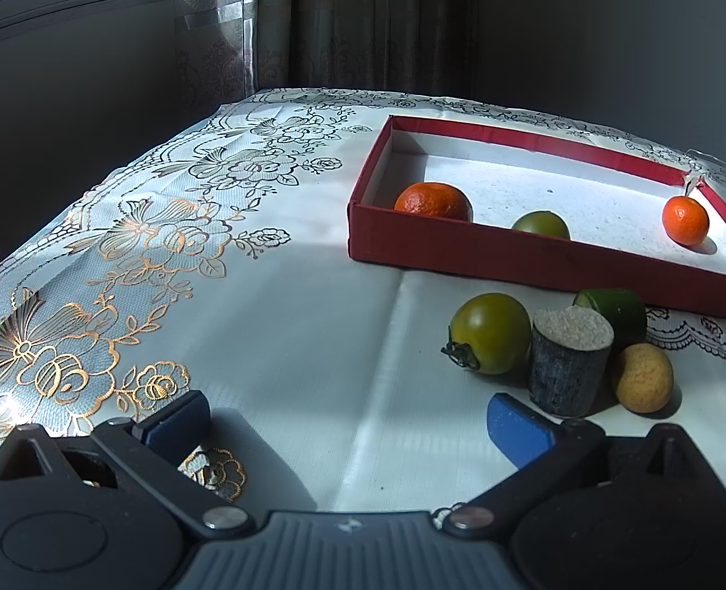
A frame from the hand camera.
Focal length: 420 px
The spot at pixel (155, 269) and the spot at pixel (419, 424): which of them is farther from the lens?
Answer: That would be the spot at pixel (155, 269).
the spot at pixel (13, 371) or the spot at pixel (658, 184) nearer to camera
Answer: Pretty sure it's the spot at pixel (13, 371).
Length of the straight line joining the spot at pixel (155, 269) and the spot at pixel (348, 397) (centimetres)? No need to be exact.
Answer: It comes to 14 centimeters.
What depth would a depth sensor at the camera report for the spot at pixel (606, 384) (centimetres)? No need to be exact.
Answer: Around 16 centimeters.
